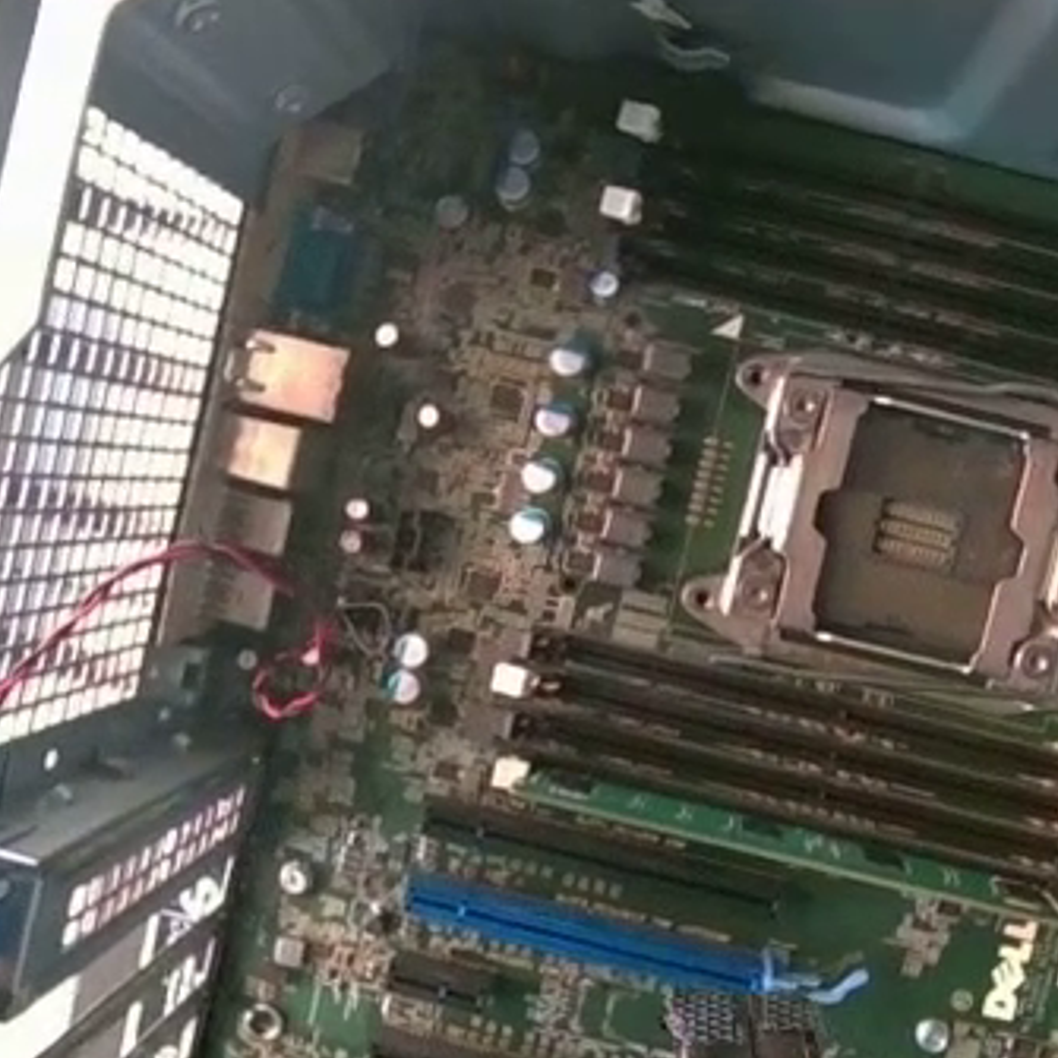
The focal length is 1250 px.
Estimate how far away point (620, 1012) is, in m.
0.32
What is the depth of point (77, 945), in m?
0.23
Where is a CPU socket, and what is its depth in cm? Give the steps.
Position in the image: (920, 516)
Opposite edges: (884, 662), (952, 380)
Size in the image = √((952 - 884)² + (662 - 380)²) = 290 px
Actual size ≈ 7.1 cm
Depth = focal length · actual size / size in the image = 1250 · 7.1 / 290 = 30.6 cm
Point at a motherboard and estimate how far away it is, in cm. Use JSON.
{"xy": [841, 541], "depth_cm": 30.7}
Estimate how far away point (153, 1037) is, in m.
0.28
